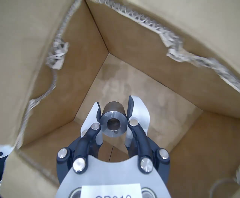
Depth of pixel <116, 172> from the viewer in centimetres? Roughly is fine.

6 centimeters.

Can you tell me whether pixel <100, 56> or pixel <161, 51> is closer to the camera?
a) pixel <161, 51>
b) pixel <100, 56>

a

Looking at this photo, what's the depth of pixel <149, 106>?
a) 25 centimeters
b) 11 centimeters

a

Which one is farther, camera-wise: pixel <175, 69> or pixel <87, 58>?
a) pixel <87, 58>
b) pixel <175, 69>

a

